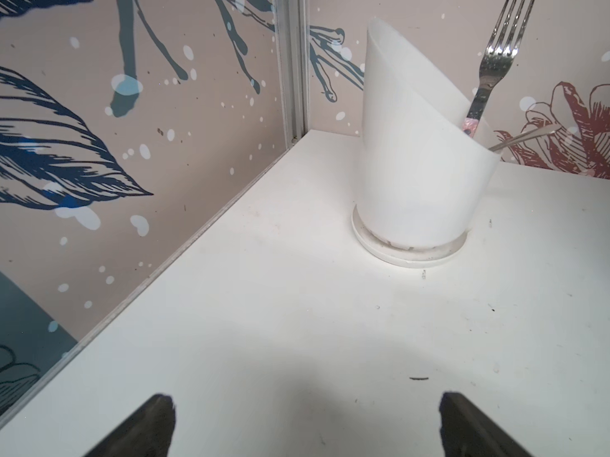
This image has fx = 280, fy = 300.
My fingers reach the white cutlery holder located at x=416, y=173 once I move 3.1 in right, 1.6 in up and 5.5 in forward.
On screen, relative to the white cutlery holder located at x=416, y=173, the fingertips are lower.
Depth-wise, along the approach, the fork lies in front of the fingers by 8.6 in.
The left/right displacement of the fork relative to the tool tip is 6.3 in right.
